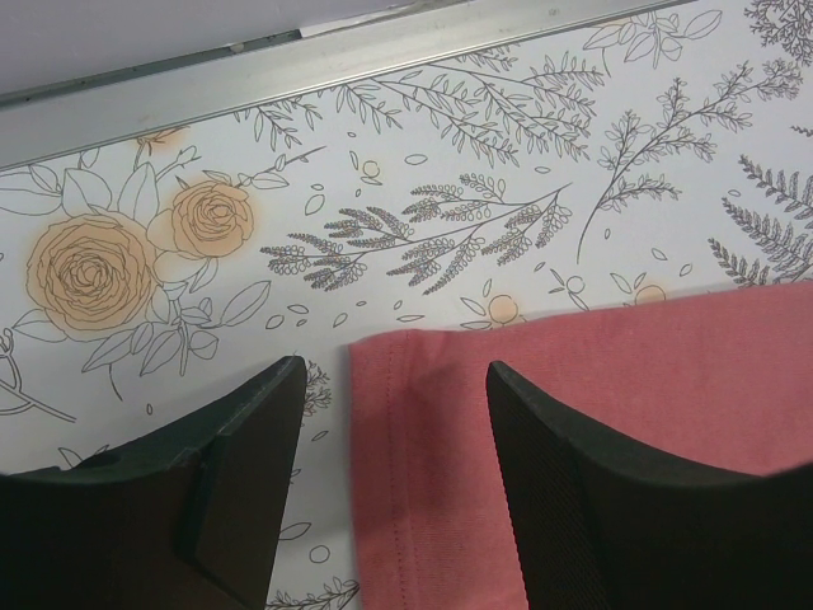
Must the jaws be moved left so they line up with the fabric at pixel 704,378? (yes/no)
No
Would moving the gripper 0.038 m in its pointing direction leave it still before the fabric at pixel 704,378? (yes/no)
No
